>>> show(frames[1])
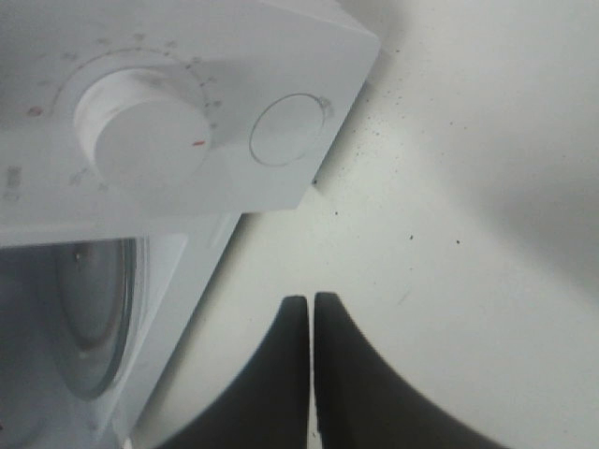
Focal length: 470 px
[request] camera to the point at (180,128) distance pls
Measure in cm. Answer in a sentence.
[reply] The camera is separated from the point at (180,128) by 13.9 cm.
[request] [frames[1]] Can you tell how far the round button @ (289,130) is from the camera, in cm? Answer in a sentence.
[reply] In camera coordinates, the round button @ (289,130) has a depth of 18.4 cm.
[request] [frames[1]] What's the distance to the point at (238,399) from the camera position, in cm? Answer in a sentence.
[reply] The estimated depth of the point at (238,399) from the camera is 7.1 cm.
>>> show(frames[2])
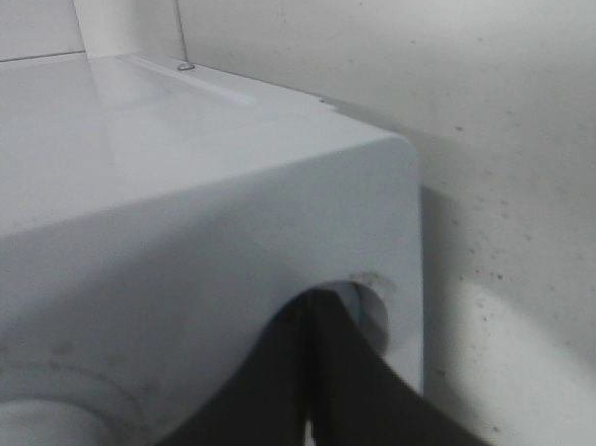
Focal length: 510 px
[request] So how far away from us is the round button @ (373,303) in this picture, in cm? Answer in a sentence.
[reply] Judging by eye, the round button @ (373,303) is 11.9 cm from the camera.
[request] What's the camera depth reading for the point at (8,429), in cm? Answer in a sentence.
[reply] The estimated depth of the point at (8,429) from the camera is 8.3 cm.
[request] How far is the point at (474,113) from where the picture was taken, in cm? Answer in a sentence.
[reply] In camera coordinates, the point at (474,113) has a depth of 11.4 cm.
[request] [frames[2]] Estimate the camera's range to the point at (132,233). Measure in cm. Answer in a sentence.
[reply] The photo places the point at (132,233) at a depth of 8.7 cm.
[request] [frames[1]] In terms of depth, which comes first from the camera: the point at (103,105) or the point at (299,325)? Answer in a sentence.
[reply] The nearer to the camera, of the point at (103,105) and the point at (299,325), is the point at (299,325).
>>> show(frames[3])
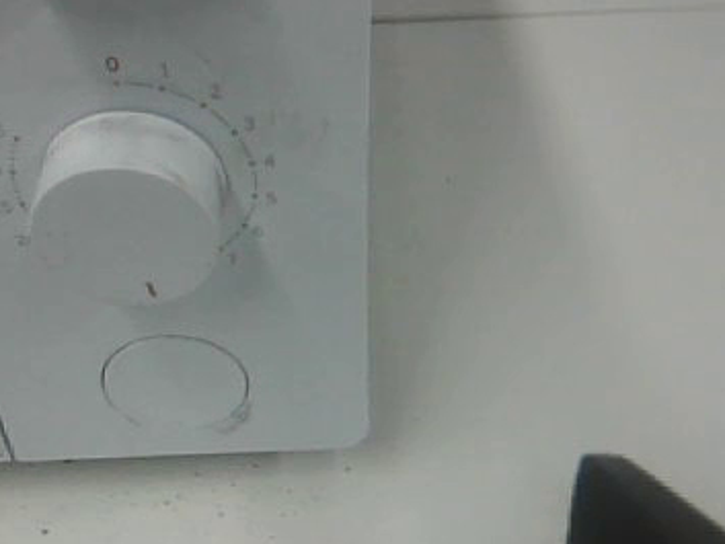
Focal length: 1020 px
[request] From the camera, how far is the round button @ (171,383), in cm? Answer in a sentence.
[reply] The camera is separated from the round button @ (171,383) by 24.3 cm.
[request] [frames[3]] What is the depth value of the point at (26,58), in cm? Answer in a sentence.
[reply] Relative to the camera, the point at (26,58) sits at a depth of 17.7 cm.
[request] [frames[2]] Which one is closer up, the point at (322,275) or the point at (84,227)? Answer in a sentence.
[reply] Between the point at (322,275) and the point at (84,227), the one that comes first in depth is the point at (84,227).
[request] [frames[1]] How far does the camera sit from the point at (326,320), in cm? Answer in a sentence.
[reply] From where the picture was taken, the point at (326,320) is about 10.2 cm away.
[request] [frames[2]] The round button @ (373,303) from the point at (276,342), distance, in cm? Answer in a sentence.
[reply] The segment joining the round button @ (373,303) and the point at (276,342) has a length of 3.3 cm.
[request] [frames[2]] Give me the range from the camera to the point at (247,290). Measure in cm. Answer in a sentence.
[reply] Seen from the camera, the point at (247,290) lies at a depth of 10.0 cm.
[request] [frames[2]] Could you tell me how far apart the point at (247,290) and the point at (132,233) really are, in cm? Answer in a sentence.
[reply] The Euclidean distance from the point at (247,290) to the point at (132,233) measures 2.5 cm.
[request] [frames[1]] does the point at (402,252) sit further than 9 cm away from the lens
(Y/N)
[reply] Y
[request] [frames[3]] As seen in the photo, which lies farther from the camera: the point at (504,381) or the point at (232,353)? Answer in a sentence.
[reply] Of the point at (504,381) and the point at (232,353), the more distant from the viewpoint is the point at (504,381).
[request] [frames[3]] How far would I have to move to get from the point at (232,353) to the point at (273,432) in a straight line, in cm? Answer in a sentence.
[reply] The straight-line distance between the point at (232,353) and the point at (273,432) is 3.2 cm.
